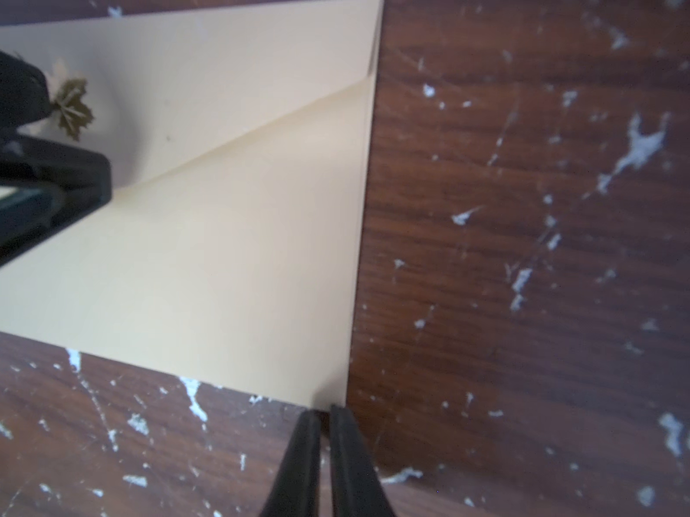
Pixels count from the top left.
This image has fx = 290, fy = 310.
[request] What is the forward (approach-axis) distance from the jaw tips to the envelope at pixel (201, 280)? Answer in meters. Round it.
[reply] 0.02
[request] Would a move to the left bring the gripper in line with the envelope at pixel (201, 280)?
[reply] Yes
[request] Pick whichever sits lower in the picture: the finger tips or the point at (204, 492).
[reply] The point at (204, 492)
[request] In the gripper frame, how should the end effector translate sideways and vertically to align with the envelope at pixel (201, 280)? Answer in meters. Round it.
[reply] left by 0.04 and up by 0.04
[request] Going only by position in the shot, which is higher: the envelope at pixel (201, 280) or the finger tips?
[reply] The envelope at pixel (201, 280)
